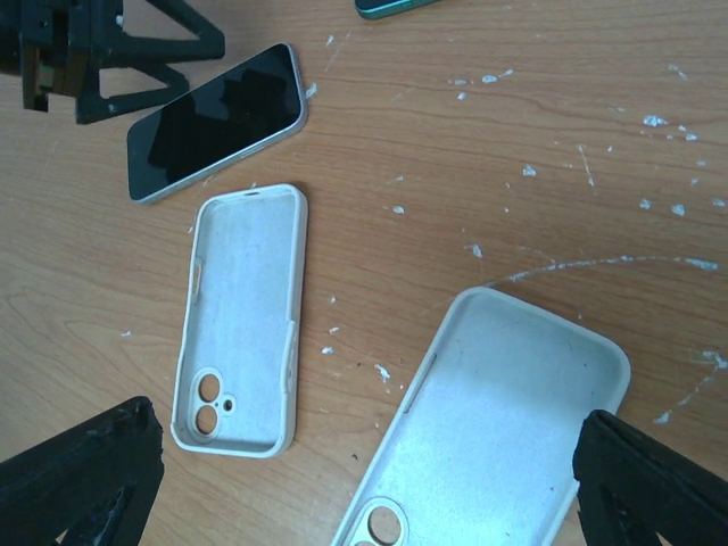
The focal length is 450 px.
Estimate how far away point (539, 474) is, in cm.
18.0
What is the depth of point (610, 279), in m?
0.19
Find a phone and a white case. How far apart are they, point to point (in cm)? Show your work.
Phone: at (251, 107), depth ≈ 29.5 cm
White case: at (248, 247), depth ≈ 27.1 cm
Gap in the image plane ≈ 9.5 cm
Depth gap = 29.5 - 27.1 = 2.4 cm
Distance = √(gap in the image plane² + depth gap²) = √(9.5² + 2.4²) = 9.8 cm
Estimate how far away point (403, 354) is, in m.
0.22
